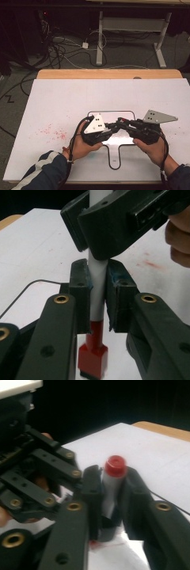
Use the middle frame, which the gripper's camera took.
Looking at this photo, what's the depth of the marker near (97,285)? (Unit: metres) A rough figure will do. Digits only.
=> 0.10
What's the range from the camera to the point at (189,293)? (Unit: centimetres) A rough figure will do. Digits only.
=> 24
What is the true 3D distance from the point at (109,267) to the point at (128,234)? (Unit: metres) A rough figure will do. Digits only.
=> 0.02
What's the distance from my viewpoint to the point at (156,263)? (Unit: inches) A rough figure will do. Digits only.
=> 12
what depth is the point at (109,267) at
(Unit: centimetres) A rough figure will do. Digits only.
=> 10
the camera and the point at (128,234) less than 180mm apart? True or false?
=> True
